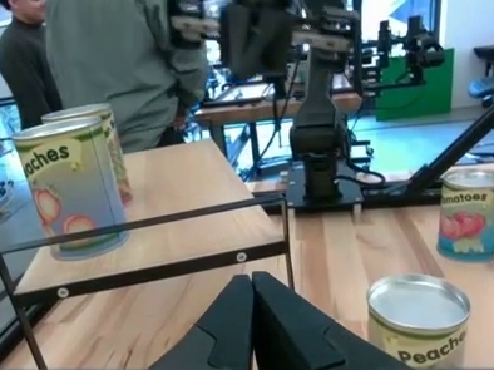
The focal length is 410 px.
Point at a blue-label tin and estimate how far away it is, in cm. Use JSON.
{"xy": [473, 190], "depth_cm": 45.7}
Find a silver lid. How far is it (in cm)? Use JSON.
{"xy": [416, 302], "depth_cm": 29.3}
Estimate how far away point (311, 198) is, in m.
0.692
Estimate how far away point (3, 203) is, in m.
3.706
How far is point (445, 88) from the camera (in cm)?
354.1
